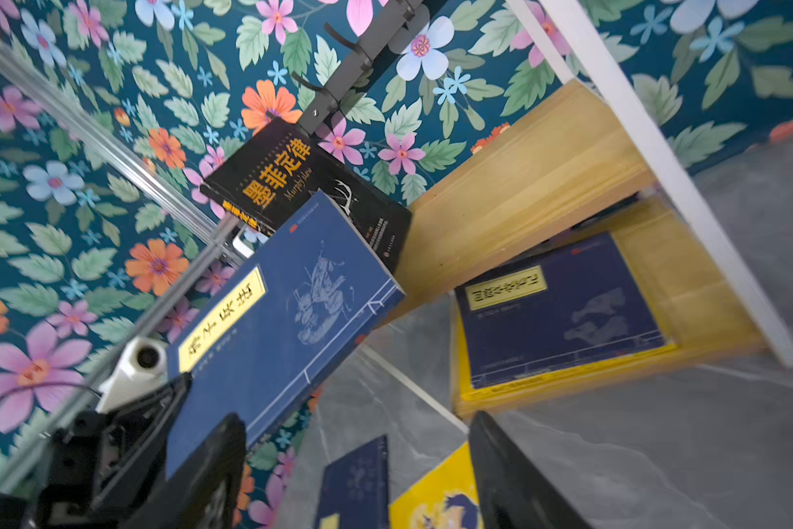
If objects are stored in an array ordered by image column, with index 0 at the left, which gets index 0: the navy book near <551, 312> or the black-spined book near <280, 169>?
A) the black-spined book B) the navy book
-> A
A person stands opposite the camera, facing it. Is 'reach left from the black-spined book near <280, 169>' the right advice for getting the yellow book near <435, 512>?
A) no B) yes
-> B
